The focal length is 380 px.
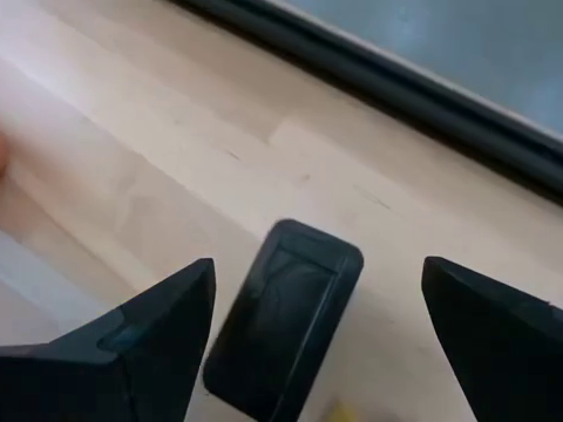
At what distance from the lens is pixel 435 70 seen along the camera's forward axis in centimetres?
22.9

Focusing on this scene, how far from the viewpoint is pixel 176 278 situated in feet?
0.295

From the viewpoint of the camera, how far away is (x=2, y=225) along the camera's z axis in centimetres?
23.3

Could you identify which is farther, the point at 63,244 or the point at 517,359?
the point at 63,244

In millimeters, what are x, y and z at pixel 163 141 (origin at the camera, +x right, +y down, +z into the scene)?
(-73, -43, 236)

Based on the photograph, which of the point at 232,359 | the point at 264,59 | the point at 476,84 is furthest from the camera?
the point at 264,59

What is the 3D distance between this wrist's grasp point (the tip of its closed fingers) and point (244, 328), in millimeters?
29

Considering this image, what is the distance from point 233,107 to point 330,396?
0.562 feet

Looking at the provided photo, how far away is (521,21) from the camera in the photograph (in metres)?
0.229

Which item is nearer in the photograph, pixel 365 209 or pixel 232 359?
pixel 232 359

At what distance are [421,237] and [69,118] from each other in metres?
0.232

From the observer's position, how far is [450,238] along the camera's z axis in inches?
7.70

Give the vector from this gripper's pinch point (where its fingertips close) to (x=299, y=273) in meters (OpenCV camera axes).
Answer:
(-0.005, 0.001, 0.010)

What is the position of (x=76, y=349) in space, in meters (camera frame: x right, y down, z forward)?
(-0.032, 0.021, 0.058)

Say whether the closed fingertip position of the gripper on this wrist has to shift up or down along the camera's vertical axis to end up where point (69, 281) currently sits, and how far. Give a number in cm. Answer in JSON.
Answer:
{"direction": "down", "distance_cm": 2.2}

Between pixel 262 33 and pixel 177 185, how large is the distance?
10.8 centimetres

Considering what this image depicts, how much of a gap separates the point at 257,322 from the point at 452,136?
153 millimetres

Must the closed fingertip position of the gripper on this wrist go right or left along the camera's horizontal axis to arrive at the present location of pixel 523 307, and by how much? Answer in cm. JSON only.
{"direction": "right", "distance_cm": 3.5}

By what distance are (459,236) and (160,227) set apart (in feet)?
0.535

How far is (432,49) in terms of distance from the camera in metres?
0.231

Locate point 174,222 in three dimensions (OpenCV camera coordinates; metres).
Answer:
(-0.062, 0.006, 0.219)

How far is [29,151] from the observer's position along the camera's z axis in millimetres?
248

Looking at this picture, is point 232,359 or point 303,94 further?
point 303,94

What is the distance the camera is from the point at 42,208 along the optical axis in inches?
9.21

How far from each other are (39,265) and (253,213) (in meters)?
0.130

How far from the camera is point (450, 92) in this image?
203 millimetres

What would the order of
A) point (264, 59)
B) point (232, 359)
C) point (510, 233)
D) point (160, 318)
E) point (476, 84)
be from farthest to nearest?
point (264, 59), point (476, 84), point (510, 233), point (232, 359), point (160, 318)
